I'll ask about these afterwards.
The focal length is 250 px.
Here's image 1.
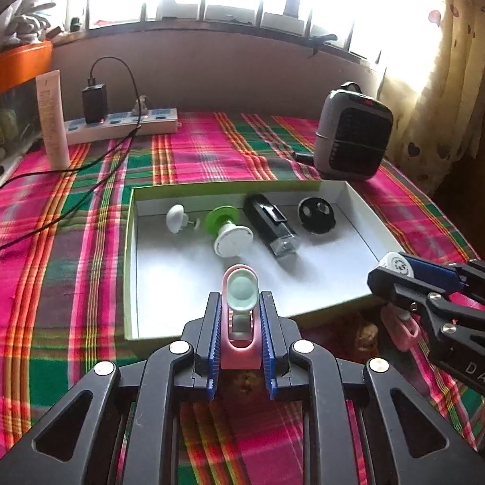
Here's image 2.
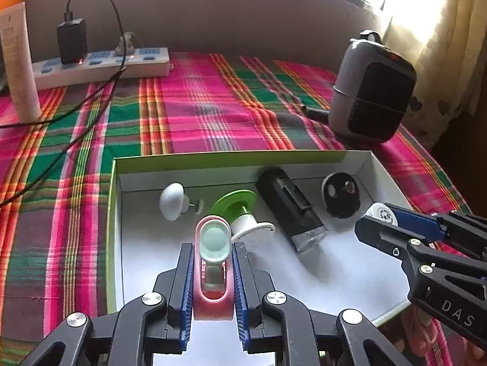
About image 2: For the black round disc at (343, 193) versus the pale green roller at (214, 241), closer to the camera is the pale green roller.
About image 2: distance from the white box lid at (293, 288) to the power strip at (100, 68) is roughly 14.0 inches
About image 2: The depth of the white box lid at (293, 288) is 5.9 inches.
